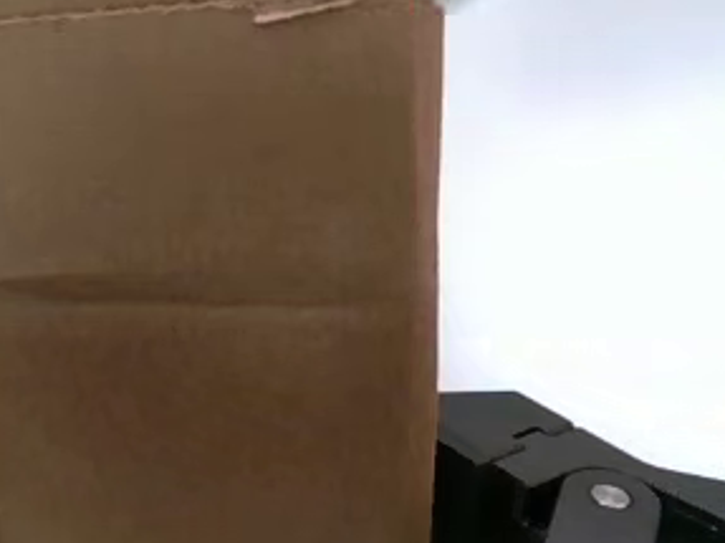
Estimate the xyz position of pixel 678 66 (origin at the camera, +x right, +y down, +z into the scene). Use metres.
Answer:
(0.136, -0.091, 0.540)

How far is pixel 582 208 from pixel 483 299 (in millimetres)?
61

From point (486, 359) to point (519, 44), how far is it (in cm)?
14.9

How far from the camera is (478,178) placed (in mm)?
547

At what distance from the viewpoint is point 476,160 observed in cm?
54.6

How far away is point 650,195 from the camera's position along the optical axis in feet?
1.794

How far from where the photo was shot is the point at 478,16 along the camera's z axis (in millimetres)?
540

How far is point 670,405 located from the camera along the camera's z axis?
554mm

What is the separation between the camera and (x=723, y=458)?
21.85 inches

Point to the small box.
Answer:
[185,349]

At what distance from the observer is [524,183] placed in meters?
0.547

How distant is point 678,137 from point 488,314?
11.5 centimetres

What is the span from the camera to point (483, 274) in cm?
55.1

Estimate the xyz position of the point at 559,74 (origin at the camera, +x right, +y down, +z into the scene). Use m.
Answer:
(0.086, -0.090, 0.542)
